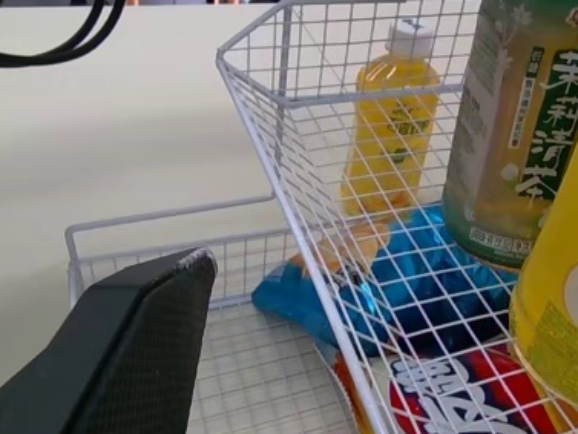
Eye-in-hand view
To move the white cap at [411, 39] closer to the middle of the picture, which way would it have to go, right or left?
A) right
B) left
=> B)
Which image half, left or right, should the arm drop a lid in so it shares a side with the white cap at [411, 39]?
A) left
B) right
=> B)
